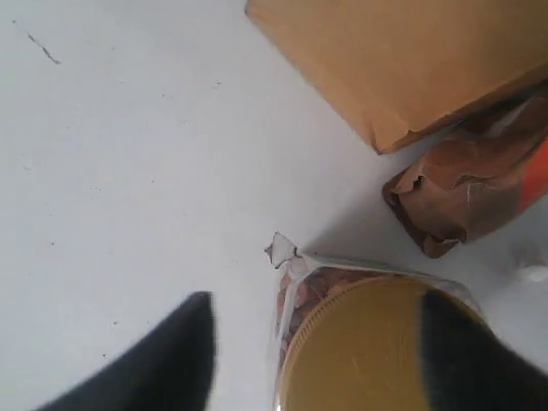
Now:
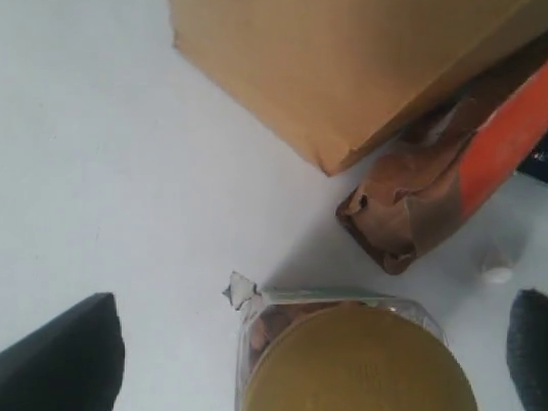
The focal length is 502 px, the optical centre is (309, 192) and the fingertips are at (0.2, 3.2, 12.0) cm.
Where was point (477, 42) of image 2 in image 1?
out of view
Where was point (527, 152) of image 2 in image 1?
out of view
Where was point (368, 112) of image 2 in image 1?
[444, 97]
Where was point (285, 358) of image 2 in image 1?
[337, 316]
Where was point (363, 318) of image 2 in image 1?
[414, 291]
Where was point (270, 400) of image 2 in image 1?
[318, 353]
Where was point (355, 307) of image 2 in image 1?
[404, 279]
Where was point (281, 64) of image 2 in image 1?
[360, 40]
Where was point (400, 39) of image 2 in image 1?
[501, 29]
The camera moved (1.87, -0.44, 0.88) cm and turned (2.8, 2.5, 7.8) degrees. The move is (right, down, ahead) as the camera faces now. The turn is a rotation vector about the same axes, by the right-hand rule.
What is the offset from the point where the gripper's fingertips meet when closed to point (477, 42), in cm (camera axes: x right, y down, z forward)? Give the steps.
In image 1: out of view, so can't triangulate
Estimated depth ≈ 13.1 cm
Right of the camera = (x − centre x) × depth ÷ focal length = (477 − 309) × 13.1 ÷ 502 = 4.4 cm
Down from the camera = (y − centre y) × depth ÷ focal length = (42 − 192) × 13.1 ÷ 502 = -3.9 cm
From the fingertips = (right, down, depth) − fingertips = (4.4, -3.9, 13.1) − (0.2, 3.2, 12.0) = (4.2, -7.1, 1.1) cm
Between the fingers? no
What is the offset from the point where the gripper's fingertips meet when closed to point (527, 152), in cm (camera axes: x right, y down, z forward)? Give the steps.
In image 1: out of view, so can't triangulate
Estimated depth ≈ 26.5 cm
Right of the camera = (x − centre x) × depth ÷ focal length = (527 − 309) × 26.5 ÷ 502 = 11.5 cm
Down from the camera = (y − centre y) × depth ÷ focal length = (152 − 192) × 26.5 ÷ 502 = -2.1 cm
From the fingertips = (right, down, depth) − fingertips = (11.5, -2.1, 26.5) − (0.2, 3.2, 12.0) = (11.3, -5.3, 14.5) cm
Between the fingers? no
